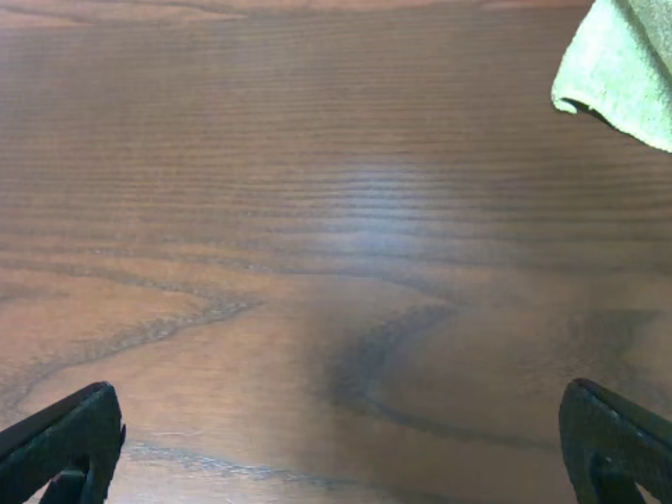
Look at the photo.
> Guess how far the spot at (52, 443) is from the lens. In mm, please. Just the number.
75
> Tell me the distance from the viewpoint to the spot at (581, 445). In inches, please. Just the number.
3.3
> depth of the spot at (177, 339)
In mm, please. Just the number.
188
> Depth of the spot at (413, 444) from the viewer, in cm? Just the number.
16.5
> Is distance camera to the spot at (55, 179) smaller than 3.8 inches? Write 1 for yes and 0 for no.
0
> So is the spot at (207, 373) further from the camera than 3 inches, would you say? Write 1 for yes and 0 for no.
1
